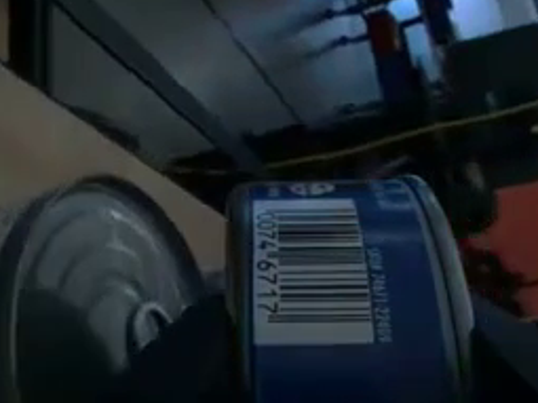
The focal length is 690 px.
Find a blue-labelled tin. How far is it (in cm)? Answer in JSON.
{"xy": [347, 290], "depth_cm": 9.0}
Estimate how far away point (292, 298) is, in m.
0.090
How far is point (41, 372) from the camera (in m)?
0.124
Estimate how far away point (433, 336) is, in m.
0.087
